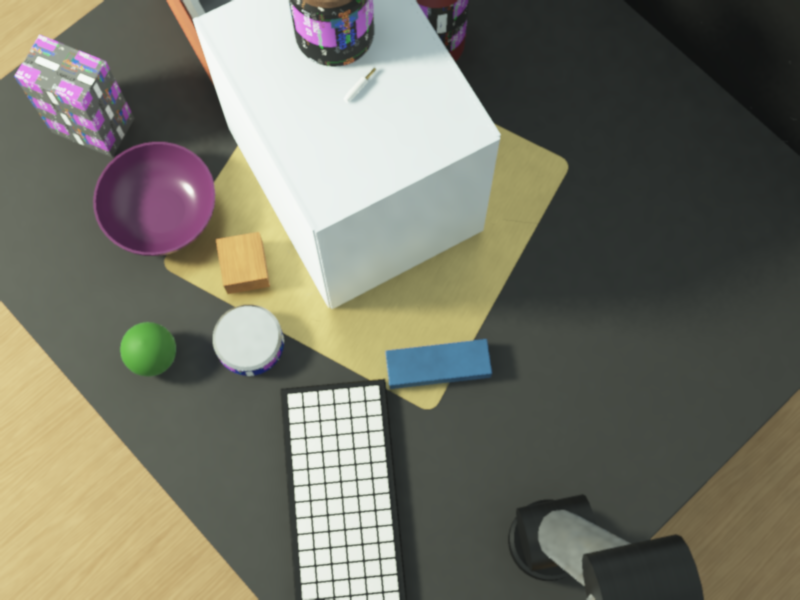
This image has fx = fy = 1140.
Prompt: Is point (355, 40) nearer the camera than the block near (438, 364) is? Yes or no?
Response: Yes.

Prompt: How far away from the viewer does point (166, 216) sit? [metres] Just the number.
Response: 1.49

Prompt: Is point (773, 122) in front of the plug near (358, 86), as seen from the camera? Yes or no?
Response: No.

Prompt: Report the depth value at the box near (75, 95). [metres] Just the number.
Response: 1.37

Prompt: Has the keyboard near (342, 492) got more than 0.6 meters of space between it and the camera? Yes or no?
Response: Yes.

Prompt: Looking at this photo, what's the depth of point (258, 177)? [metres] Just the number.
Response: 1.48

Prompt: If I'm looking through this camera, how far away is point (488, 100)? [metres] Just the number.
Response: 1.54

